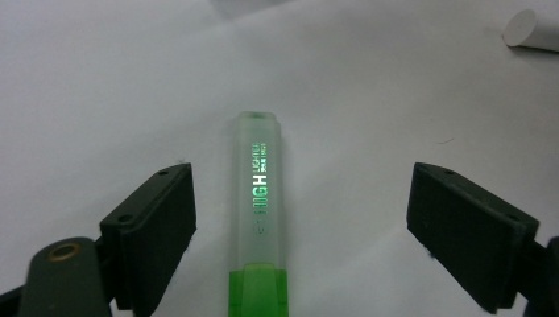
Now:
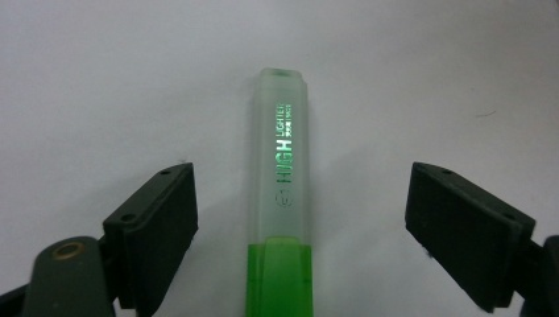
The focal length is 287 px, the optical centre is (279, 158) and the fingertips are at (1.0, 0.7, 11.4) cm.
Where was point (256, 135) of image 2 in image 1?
[235, 171]
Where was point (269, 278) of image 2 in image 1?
[248, 302]
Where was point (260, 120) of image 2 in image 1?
[239, 158]
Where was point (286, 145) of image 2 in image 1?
[262, 180]
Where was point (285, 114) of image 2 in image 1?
[260, 152]
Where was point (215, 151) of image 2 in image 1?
[199, 187]
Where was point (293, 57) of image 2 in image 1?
[267, 102]
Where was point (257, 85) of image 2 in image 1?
[237, 126]
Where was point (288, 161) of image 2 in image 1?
[263, 194]
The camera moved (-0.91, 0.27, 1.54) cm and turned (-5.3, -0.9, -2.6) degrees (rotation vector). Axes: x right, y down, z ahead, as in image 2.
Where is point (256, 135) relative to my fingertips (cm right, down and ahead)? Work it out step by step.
Match in image 1: (235, 171)
Lens distortion: small
Corrected for the turn = (235, 171) rotated by (5.3, 0.9, 2.6) degrees = (240, 143)
Parallax in x = 240 − 256 = -16 px
Pixels from centre = 240 − 279 = -39 px
Depth = (focal length × move right − pixels from centre × move ahead) / parallax = (287 × (-0.91) − (-39) × 1.54) / (-16) = (-261.17 − (-60.06)) / (-16) = -201.11 / (-16) = 12.6 cm
Right of the camera = (x − centre x) × depth / focal length = (256 − 279) × 12.6 / 287 = -1.0 cm
Down from the camera = (y − centre y) × depth / focal length = (135 − 158) × 12.6 / 287 = -1.0 cm
Offset = (right, down, depth) − fingertips = (-1.0, -1.0, 12.6) − (1.0, 0.7, 11.4) = (-2.0, -1.7, 1.2) cm
If I closed now, would that point be between the fingertips? no
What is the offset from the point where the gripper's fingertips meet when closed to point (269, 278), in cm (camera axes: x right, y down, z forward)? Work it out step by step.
Match in image 1: (248, 302)
Lens distortion: small
Corrected for the turn = (248, 302) rotated by (5.3, 0.9, 2.6) degrees = (248, 269)
Parallax in x = 248 − 269 = -21 px
Pixels from centre = 248 − 279 = -31 px
Depth = (focal length × move right − pixels from centre × move ahead) / parallax = (287 × (-0.91) − (-31) × 1.54) / (-21) = (-261.17 − (-47.74)) / (-21) = -213.43 / (-21) = 10.2 cm
Right of the camera = (x − centre x) × depth / focal length = (269 − 279) × 10.2 / 287 = -0.4 cm
Down from the camera = (y − centre y) × depth / focal length = (278 − 158) × 10.2 / 287 = 4.3 cm
Offset = (right, down, depth) − fingertips = (-0.4, 4.3, 10.2) − (1.0, 0.7, 11.4) = (-1.4, 3.6, -1.2) cm
If I closed now, would that point be between the fingertips? no
